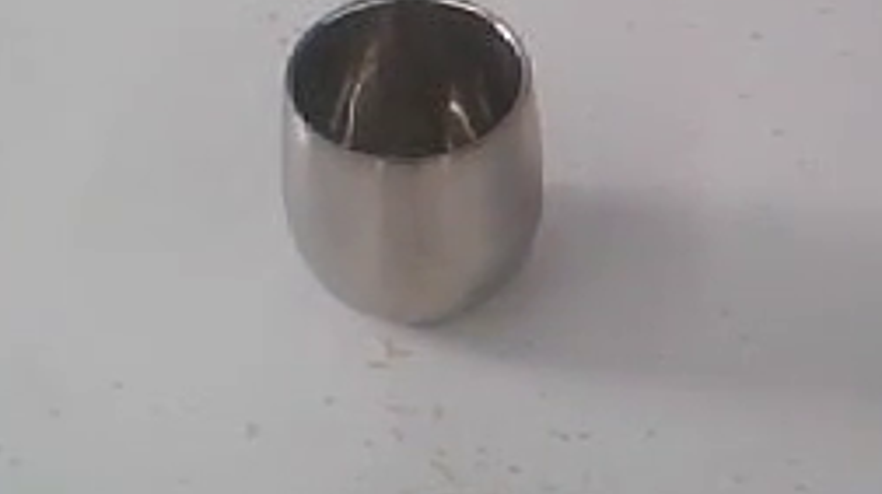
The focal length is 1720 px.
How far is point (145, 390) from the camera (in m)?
0.490
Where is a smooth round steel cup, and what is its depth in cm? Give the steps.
Location: (411, 103)
Edge pixels: (285, 159), (540, 159)
Apparent span = 540 - 285 = 255 px
Real span: about 6.9 cm
Distance = focal length * real span / apparent span = 1720 * 6.9 / 255 = 46.5 cm
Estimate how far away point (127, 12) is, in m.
0.603
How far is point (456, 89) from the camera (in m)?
0.497
